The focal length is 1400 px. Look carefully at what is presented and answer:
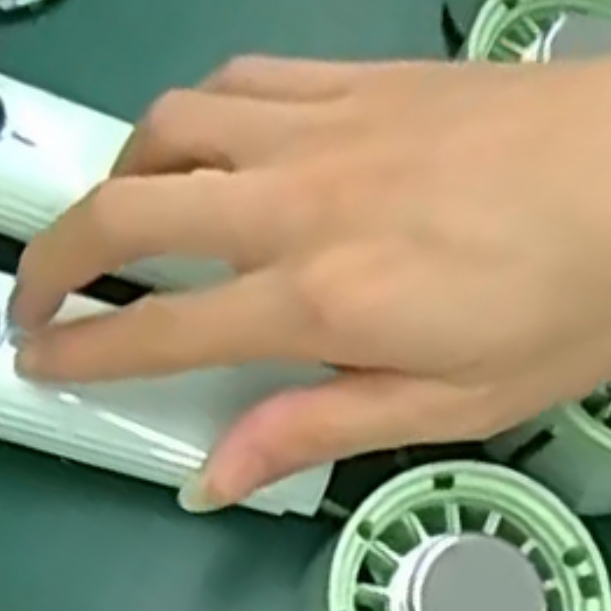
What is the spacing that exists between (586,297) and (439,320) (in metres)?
0.030

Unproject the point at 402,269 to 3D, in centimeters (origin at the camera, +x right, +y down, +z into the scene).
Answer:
(2.0, -0.7, 29.6)

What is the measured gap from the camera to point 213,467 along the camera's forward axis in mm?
315

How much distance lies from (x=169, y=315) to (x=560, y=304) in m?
0.088

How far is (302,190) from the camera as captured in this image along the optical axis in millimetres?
312

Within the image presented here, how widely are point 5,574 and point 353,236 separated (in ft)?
0.470

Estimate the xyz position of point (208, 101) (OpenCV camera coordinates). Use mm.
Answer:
(-23, -47, 331)

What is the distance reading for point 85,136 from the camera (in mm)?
390

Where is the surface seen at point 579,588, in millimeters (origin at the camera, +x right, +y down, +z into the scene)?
(63, 65, 320)

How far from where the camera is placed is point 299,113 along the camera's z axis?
0.328m

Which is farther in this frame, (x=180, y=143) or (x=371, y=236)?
(x=180, y=143)

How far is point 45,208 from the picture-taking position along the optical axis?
0.382 meters

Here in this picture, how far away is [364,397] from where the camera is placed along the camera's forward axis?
0.309 meters

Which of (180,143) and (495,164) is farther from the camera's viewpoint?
(180,143)

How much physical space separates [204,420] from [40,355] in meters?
0.048

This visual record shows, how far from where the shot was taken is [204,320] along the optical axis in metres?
0.314

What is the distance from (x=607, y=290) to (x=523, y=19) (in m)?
0.114

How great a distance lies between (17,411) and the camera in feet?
1.157

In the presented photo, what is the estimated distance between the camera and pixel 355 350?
0.304 m
